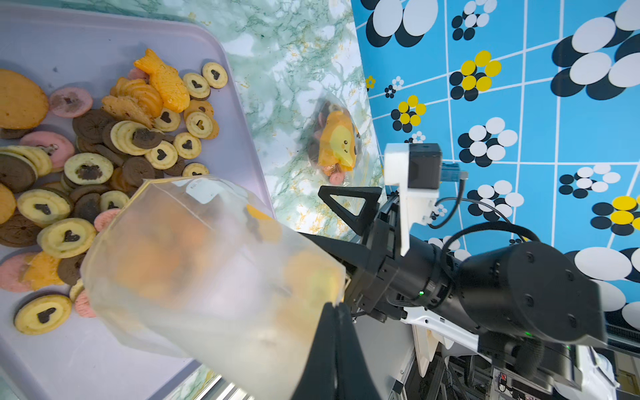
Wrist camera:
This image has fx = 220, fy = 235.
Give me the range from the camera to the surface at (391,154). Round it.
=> 7 inches.
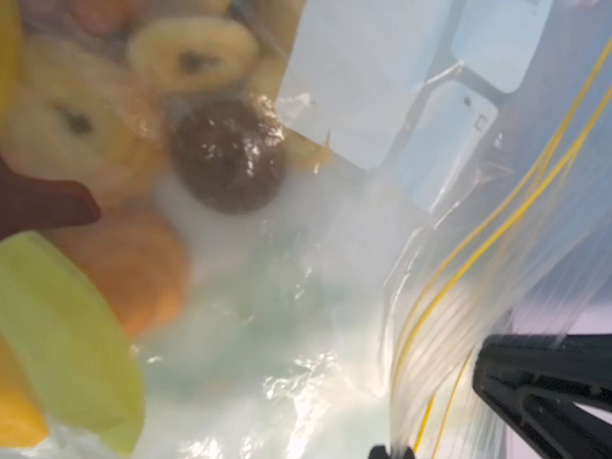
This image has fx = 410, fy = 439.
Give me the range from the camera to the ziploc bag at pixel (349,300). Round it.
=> 5 inches.
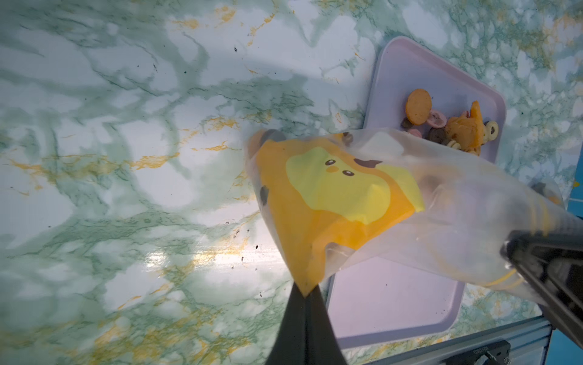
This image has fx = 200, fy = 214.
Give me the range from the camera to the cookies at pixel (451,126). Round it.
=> 11 inches.
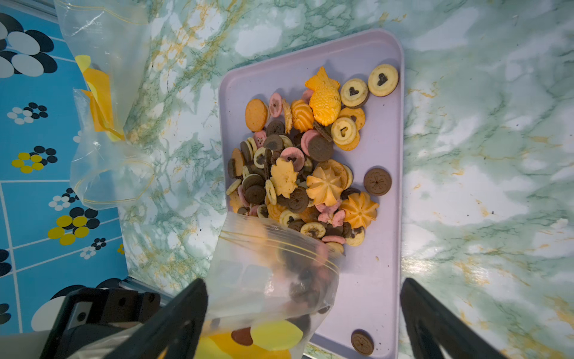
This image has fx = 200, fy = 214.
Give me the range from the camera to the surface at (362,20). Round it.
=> 9 inches.
